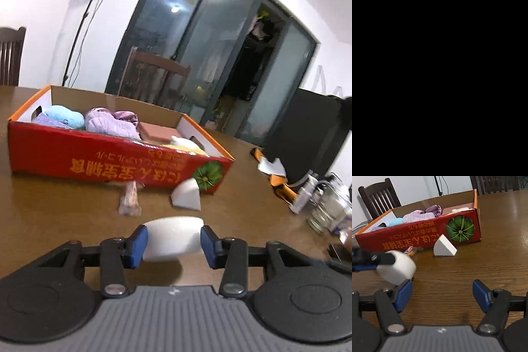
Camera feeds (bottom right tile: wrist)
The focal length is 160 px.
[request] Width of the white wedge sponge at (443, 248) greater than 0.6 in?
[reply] yes
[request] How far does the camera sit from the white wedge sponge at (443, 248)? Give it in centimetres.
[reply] 29.7 cm
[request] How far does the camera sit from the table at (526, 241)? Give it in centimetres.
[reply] 27.0 cm
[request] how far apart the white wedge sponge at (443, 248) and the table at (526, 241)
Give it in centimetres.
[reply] 16.2 cm
